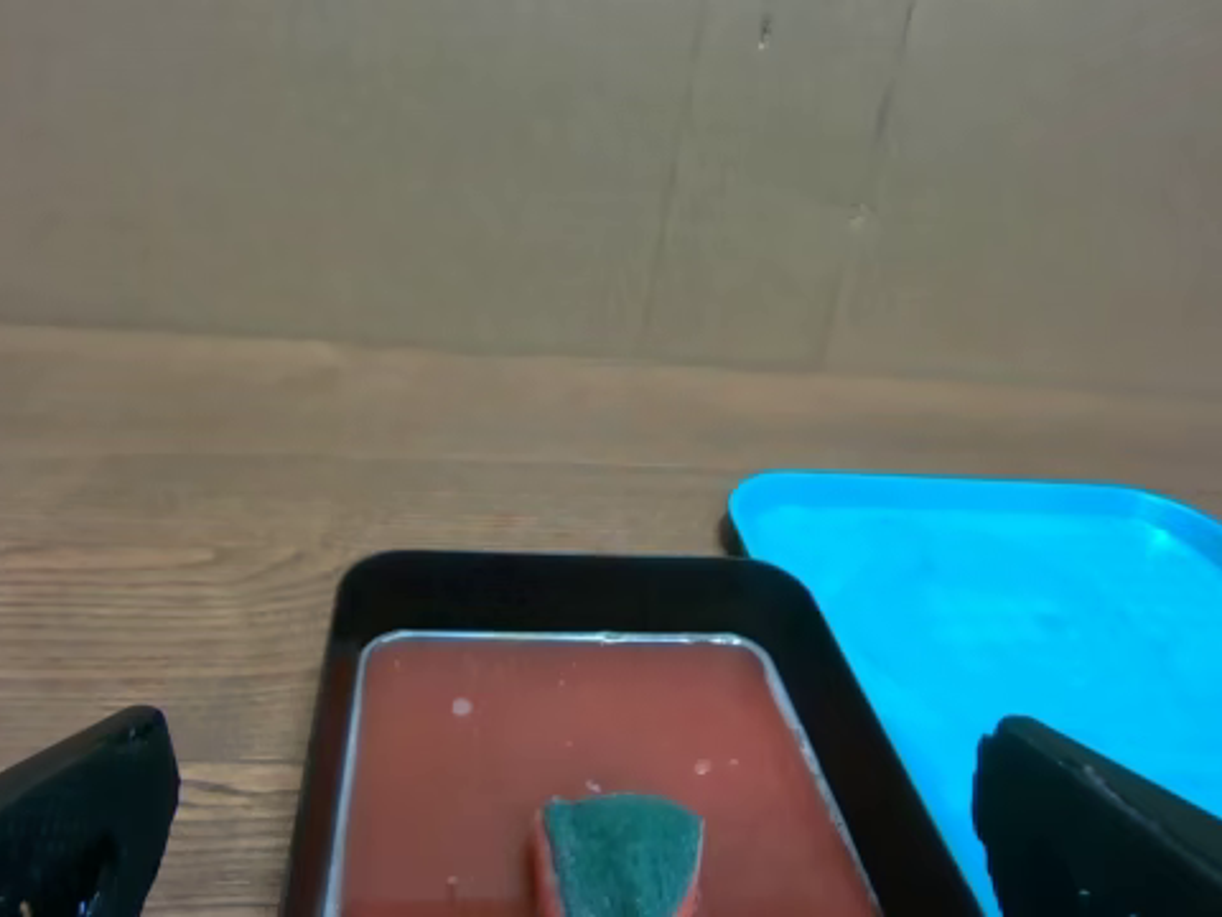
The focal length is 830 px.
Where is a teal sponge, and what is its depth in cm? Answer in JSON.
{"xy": [617, 844], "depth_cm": 24.3}
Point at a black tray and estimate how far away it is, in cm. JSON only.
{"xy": [413, 589], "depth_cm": 33.4}
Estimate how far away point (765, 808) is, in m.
0.289
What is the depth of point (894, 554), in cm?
44.2
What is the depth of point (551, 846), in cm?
24.4
